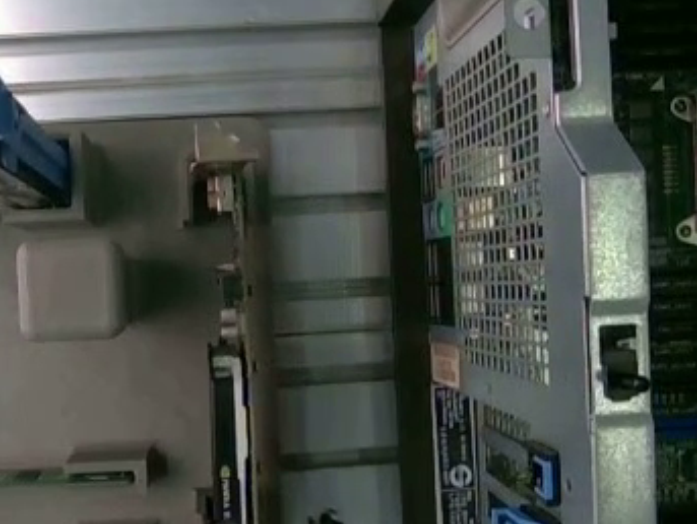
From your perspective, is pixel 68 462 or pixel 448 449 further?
pixel 448 449

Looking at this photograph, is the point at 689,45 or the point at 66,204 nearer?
the point at 66,204

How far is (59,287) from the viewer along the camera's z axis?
0.709 feet

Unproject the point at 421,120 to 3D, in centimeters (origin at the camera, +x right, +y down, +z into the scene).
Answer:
(3.0, -6.0, 35.3)

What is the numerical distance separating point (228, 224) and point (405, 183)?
0.267 ft

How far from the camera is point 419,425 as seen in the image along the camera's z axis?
1.202 feet

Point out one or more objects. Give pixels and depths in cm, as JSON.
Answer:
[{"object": "holder", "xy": [110, 460], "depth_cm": 33.0}, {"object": "gpu", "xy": [230, 423], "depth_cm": 28.7}]

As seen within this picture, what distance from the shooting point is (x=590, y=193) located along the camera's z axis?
0.217 metres

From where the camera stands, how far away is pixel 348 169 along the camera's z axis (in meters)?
0.380

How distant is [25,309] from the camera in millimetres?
216

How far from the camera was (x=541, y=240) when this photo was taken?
24.4cm

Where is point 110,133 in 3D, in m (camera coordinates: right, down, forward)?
(-0.108, -0.059, 0.359)

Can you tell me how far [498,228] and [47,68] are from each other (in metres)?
0.219

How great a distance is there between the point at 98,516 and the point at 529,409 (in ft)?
0.671

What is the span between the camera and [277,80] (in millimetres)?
376

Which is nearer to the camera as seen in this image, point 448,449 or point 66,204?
point 66,204

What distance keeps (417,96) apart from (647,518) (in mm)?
203

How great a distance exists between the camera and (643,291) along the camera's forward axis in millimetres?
219
